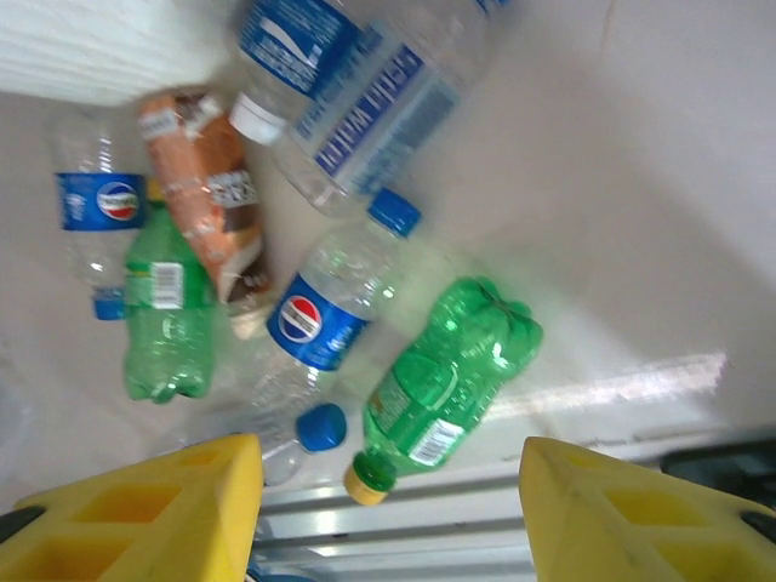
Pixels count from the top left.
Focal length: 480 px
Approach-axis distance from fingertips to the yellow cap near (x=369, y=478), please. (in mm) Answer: It's 143 millimetres.
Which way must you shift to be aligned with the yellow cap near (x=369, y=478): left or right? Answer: For the yellow cap near (x=369, y=478), it's left.
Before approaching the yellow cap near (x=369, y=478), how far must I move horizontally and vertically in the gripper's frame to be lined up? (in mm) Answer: Shift 13 millimetres to the left and 165 millimetres down.
